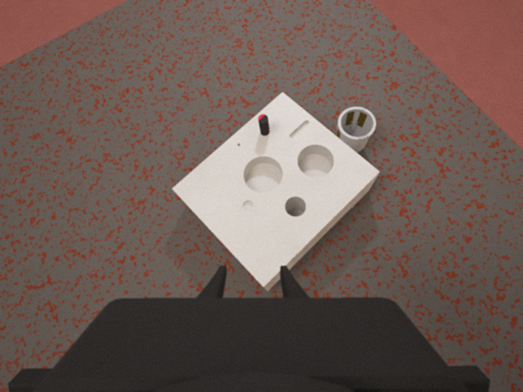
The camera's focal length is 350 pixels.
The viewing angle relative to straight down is 20 deg.
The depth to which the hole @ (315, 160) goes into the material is 26 mm.
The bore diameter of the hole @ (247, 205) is 12 mm.
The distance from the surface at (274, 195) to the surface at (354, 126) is 157 mm.
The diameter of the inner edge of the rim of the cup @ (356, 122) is 40 mm.
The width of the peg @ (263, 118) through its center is 12 mm.
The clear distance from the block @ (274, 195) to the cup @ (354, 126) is 8 mm.
